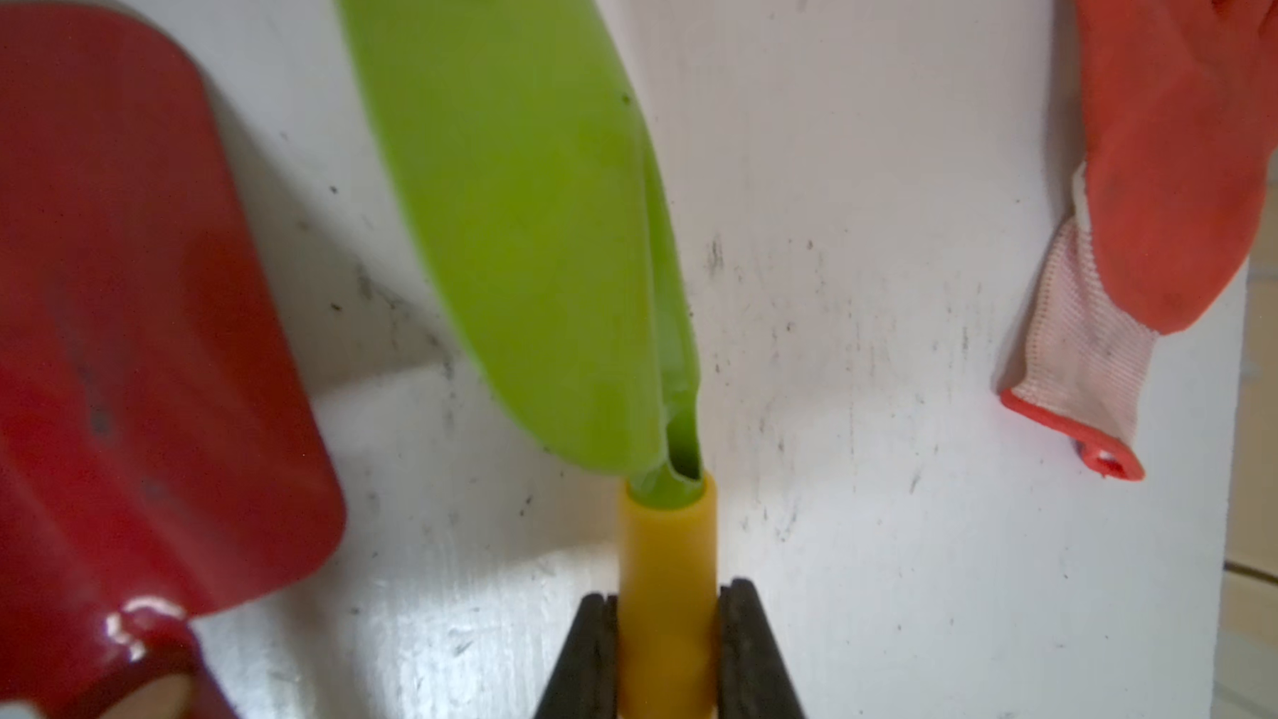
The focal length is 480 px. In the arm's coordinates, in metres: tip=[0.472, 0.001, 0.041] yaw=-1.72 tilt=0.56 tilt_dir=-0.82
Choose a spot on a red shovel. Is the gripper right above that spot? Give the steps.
Red shovel: at (151, 487)
Where the gripper would land: (660, 618)
Gap right in the image ~ -0.079 m
Gap up in the image ~ 0.032 m
Image right, in the arm's axes = (cos(yaw), sin(yaw)) = (cos(-1.72), sin(-1.72)) = (-0.149, -0.989)
Image up, in the arm's axes = (-sin(yaw), cos(yaw)) = (0.989, -0.149)
Move = gap right * image right + gap up * image up = -0.079 * (-0.149, -0.989) + 0.032 * (0.989, -0.149) = (0.043, 0.073) m
Goal = tip + move = (0.472, 0.001) + (0.043, 0.073) = (0.515, 0.074) m
Distance to move = sqrt(0.043**2 + 0.073**2) = 0.085 m
Lined up (within 0.02 m)? 0.085 >= 0.02, so no
